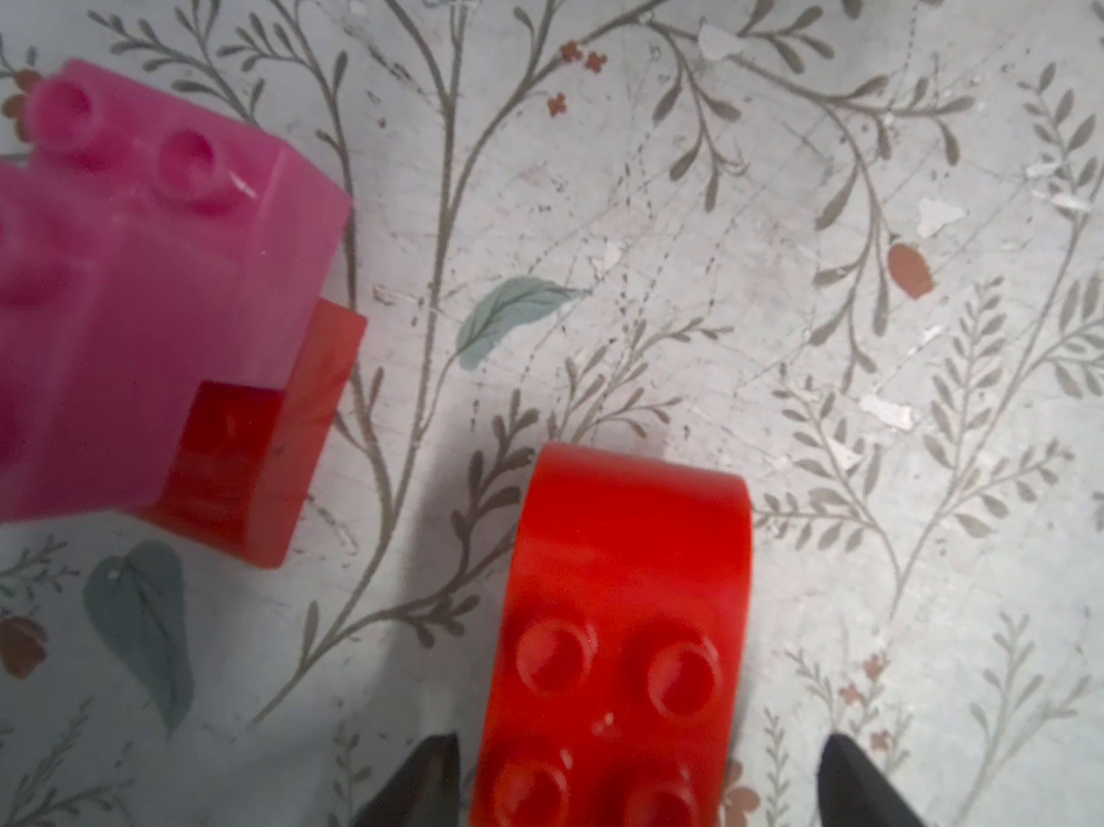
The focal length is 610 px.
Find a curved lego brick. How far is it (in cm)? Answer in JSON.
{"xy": [613, 660], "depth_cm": 8.0}
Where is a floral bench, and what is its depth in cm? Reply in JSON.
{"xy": [1081, 349], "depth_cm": 11.8}
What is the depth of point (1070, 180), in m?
0.118
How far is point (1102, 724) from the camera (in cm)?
11.7
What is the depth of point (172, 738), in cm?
11.6
